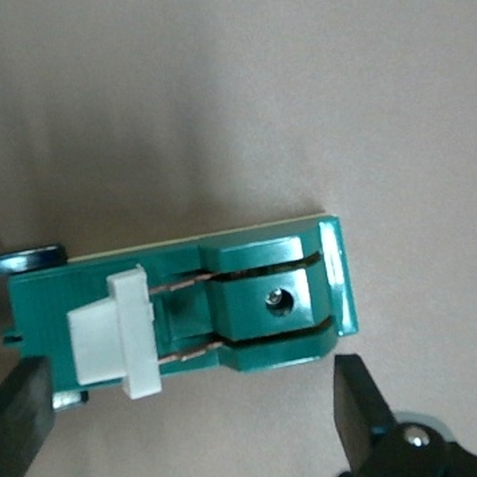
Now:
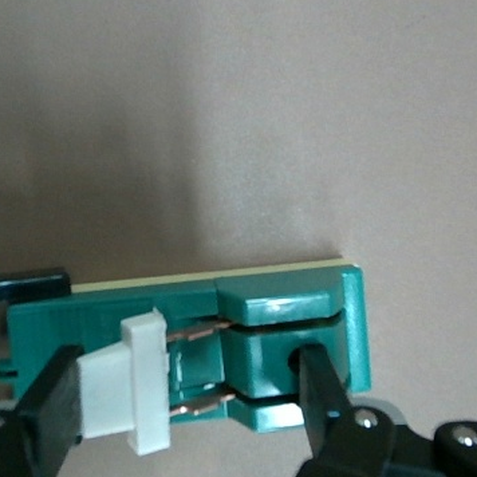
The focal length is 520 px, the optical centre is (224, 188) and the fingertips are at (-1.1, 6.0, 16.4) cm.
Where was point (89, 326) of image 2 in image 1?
[82, 287]
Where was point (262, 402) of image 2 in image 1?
[245, 344]
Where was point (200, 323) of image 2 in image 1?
[184, 277]
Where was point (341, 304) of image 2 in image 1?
[316, 247]
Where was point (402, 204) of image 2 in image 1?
[380, 155]
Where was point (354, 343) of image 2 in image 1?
[336, 287]
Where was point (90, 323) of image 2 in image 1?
[83, 285]
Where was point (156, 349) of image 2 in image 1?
[139, 299]
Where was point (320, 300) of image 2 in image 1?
[293, 243]
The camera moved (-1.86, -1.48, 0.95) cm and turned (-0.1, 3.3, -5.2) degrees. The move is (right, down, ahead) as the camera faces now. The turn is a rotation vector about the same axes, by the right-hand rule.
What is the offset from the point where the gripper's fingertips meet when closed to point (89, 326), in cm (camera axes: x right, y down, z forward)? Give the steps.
Match in image 1: (82, 287)
Lens distortion: small
With the camera's turn undone = (82, 287) rotated by (0.1, -3.3, 5.2) degrees = (41, 273)
Disparity in y = 273 - 326 = -53 px
Pixels from centre = 273 - 188 = 85 px
Depth = (focal length × move down - pixels from centre × move ahead) / disparity = (520 × (-1.48) - 85 × 0.95) / (-53) = (-769.6 - 80.75) / (-53) = -850.35 / (-53) = 16.0 cm
Right of the camera = (x - centre x) × depth / focal length = (89 - 224) × 16.0 / 520 = -4.2 cm
Down from the camera = (y - centre y) × depth / focal length = (326 - 188) × 16.0 / 520 = 4.2 cm
Offset = (right, down, depth) - fingertips = (-4.2, 4.2, 16.0) - (-1.1, 6.0, 16.4) = (-3.1, -1.8, -0.4) cm
Would closing now pinch that exact spot? maybe
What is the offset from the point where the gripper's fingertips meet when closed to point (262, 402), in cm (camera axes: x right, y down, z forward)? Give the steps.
Match in image 1: (245, 344)
Lens distortion: small
With the camera's turn undone = (245, 344) rotated by (0.1, -3.3, 5.2) degrees = (201, 343)
Disparity in x = 201 - 262 = -61 px
Pixels from centre = 201 - 224 = -23 px
Depth = (focal length × move right - pixels from centre × move ahead) / disparity = (520 × (-1.86) - (-23) × 0.95) / (-61) = (-967.2 - (-21.85)) / (-61) = -945.35 / (-61) = 15.5 cm
Right of the camera = (x - centre x) × depth / focal length = (262 - 224) × 15.5 / 520 = 1.1 cm
Down from the camera = (y - centre y) × depth / focal length = (402 - 188) × 15.5 / 520 = 6.4 cm
Offset = (right, down, depth) - fingertips = (1.1, 6.4, 15.5) - (-1.1, 6.0, 16.4) = (2.2, 0.4, -0.9) cm
Would closing now pinch that exact spot? maybe
